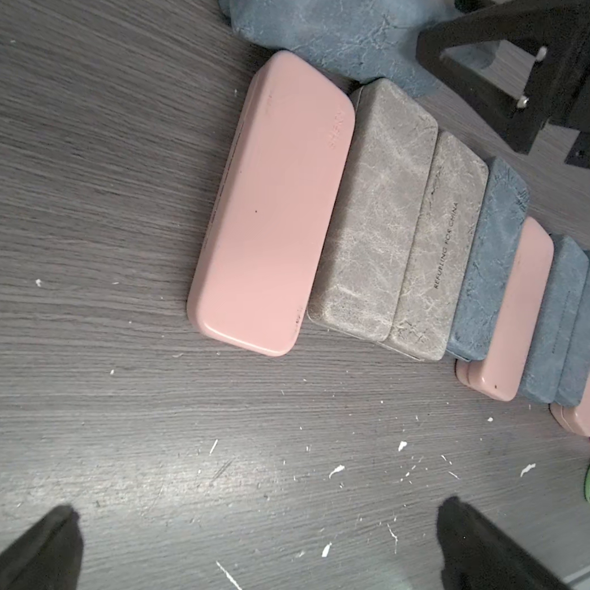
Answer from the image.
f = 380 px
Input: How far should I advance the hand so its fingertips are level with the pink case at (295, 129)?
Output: 17.8 centimetres
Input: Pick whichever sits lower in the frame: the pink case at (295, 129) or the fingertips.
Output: the fingertips
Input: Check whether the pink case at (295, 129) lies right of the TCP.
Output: yes
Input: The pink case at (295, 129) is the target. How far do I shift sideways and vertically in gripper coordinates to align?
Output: right by 2.5 centimetres, then up by 7.8 centimetres
